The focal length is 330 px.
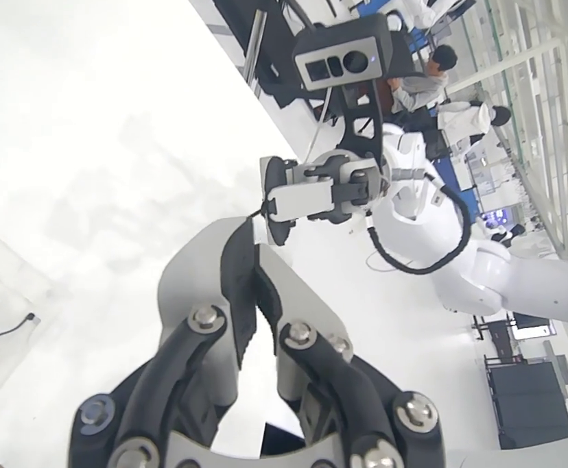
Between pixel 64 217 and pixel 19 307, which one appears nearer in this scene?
pixel 19 307

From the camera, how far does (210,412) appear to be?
0.282 feet

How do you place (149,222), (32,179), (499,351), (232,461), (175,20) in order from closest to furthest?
(232,461), (32,179), (149,222), (175,20), (499,351)

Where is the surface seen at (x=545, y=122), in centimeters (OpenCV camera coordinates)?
(387.7, -165.0, 500.7)

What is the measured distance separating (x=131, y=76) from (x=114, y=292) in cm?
23.6

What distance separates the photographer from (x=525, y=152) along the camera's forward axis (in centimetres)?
534.5

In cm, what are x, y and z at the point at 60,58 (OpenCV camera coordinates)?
(-19.9, -15.7, 27.3)

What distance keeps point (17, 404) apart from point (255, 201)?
0.360 meters

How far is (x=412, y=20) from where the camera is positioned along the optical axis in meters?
2.173

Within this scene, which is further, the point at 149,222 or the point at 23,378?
the point at 149,222

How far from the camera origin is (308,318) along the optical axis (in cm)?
9.5

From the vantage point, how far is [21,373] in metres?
0.186

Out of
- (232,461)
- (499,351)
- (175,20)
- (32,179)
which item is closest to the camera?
(232,461)

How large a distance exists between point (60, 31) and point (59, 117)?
0.300 feet

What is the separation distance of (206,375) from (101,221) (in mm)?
232

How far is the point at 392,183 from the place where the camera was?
33.8 centimetres

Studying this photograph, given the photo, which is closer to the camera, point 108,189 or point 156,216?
point 108,189

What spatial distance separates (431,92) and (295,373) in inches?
129.44

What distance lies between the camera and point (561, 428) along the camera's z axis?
14.702 feet

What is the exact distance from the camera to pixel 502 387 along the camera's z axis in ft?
16.644

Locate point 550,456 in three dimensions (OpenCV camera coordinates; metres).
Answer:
(0.321, 0.268, 0.380)

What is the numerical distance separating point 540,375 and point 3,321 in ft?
21.250

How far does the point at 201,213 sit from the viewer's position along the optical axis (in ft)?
1.237
